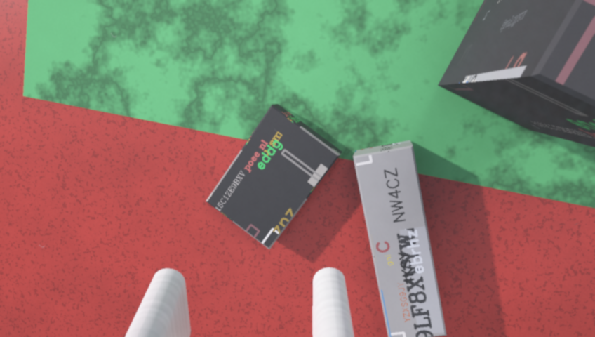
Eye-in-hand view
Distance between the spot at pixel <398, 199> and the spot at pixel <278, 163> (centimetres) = 5.7
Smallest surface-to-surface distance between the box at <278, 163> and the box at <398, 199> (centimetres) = 0.6
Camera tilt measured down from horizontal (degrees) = 76
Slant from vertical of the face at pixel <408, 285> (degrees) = 90
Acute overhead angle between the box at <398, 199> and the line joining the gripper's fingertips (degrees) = 78
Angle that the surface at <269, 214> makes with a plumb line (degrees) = 90
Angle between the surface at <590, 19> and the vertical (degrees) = 90
